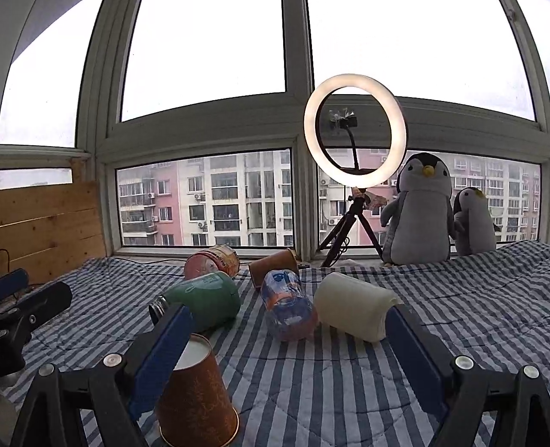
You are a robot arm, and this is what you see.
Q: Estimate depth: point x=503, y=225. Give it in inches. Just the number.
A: 26
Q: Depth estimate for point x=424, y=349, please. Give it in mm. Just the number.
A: 72
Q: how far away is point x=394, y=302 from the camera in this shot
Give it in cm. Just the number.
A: 29
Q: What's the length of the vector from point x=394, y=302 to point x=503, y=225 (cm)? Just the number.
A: 72
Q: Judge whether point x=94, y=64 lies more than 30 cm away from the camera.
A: yes
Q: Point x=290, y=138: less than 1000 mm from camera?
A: yes
